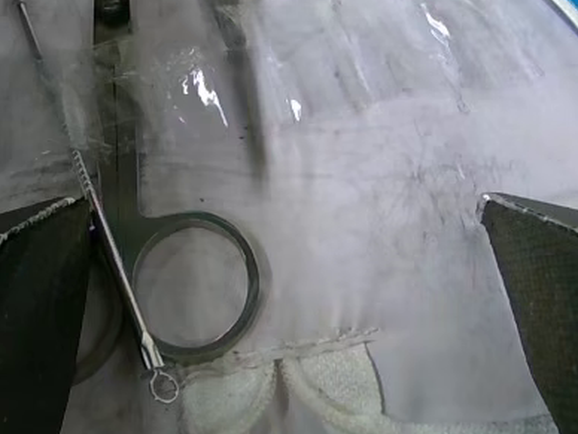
the thin probe near (113, 254) distance from viewpoint (inches): 4.0
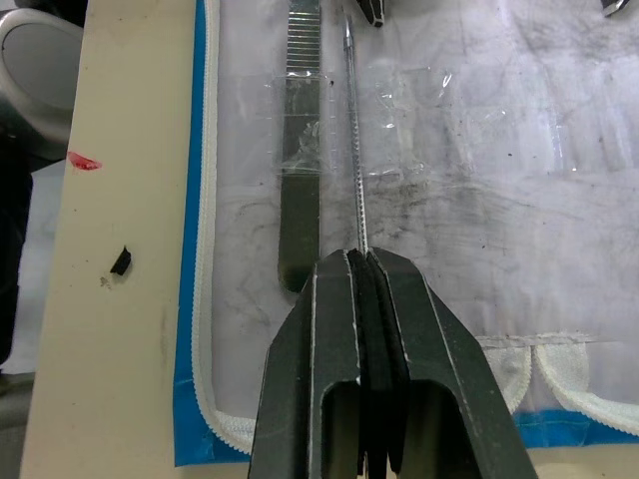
the thin metal instrument near (356, 150) distance from viewpoint (inches): 4.4
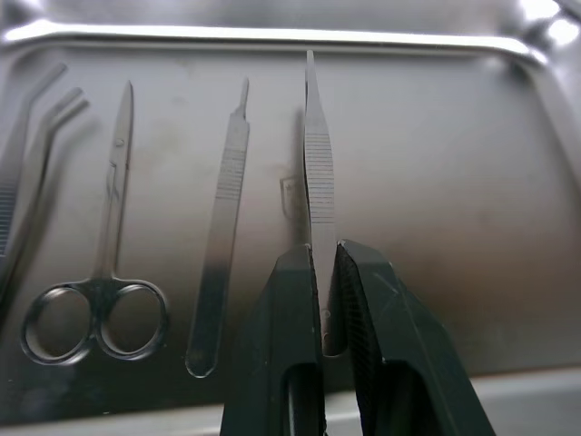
the scalpel handle near (219, 263) distance from viewpoint (inches): 4.2
